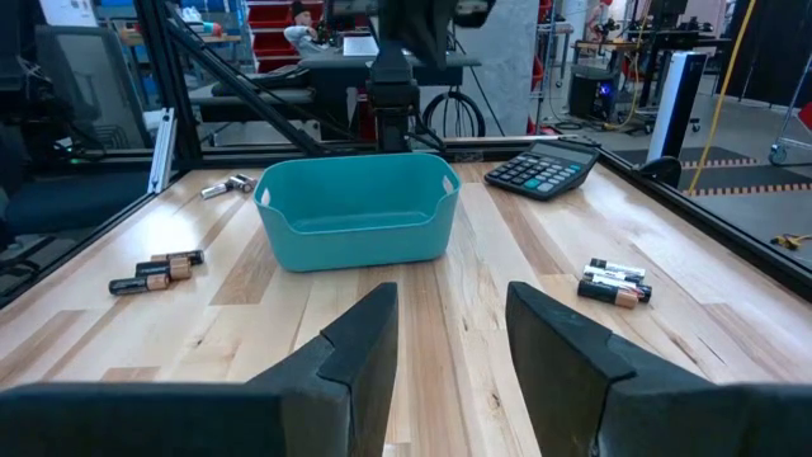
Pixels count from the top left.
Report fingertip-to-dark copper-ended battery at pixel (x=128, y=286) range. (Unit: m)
The fingertips are 0.39 meters from the dark copper-ended battery at pixel (x=128, y=286).

